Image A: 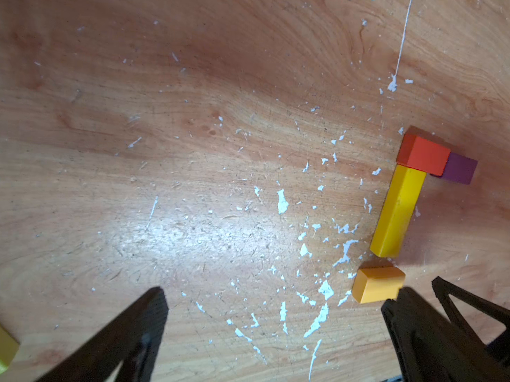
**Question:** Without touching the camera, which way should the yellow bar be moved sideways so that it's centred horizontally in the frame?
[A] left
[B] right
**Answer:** A

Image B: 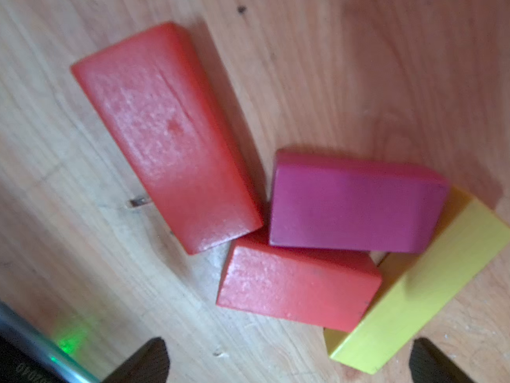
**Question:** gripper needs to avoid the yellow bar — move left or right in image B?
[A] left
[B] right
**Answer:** A

